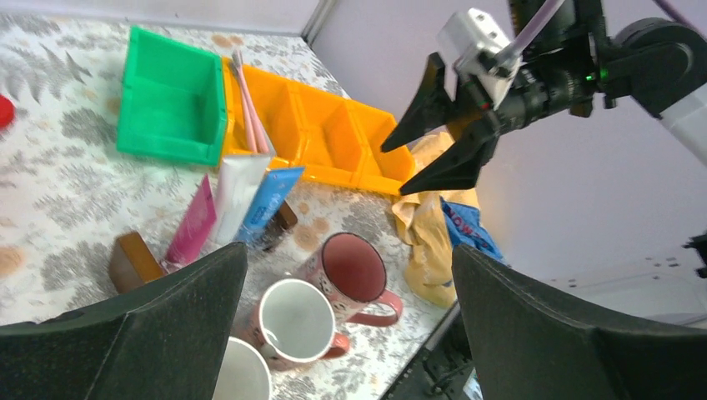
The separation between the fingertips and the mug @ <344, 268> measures thirty centimetres.
